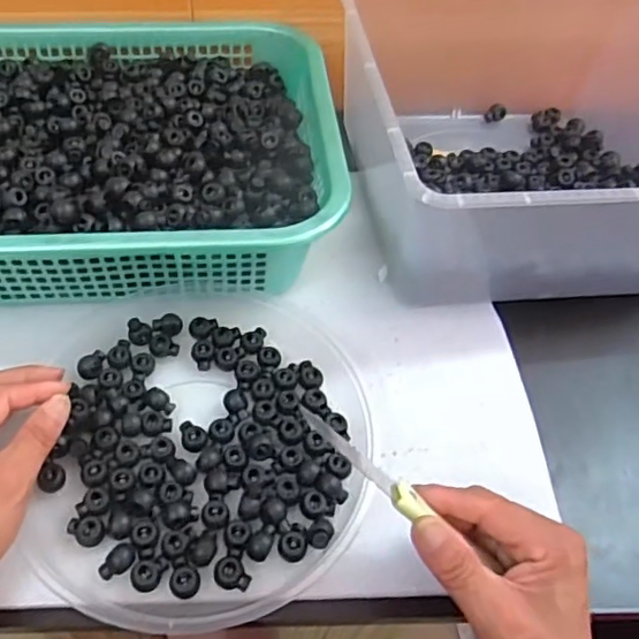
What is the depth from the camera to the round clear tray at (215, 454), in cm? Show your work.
Opposite edges: (38, 490), (370, 490)
Actual size across the line of sight ≈ 22.2 cm
Apparent size = 370 - 38 = 332 px
Focal length ≈ 670 px
Distance = focal length × actual size / apparent size = 670 × 22.2 / 332 = 44.8 cm
